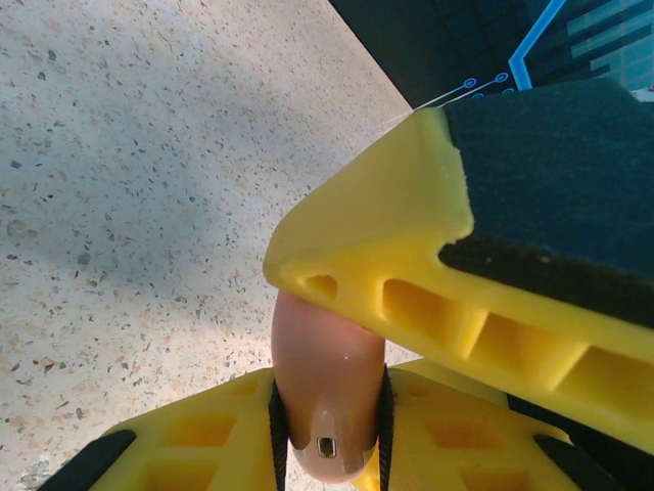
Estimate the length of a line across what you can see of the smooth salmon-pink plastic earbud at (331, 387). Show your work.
True size ≈ 2.0 cm
Edges: (277, 386), (379, 389)
Size in pixels = √((379 − 277)² + (389 − 386)²) = 102 px
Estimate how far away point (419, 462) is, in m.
0.056
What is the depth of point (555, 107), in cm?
6.3
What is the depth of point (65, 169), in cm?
15.1
